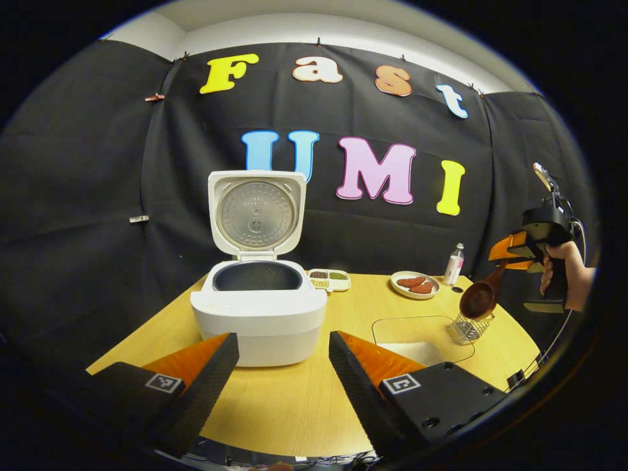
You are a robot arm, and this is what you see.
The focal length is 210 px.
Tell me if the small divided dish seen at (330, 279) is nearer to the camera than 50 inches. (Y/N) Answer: Y
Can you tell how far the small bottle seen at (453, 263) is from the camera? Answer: Depth: 28.0 inches.
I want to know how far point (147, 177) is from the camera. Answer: It's 28.1 inches away.
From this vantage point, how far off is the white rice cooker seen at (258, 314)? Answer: Its depth is about 10.7 inches.
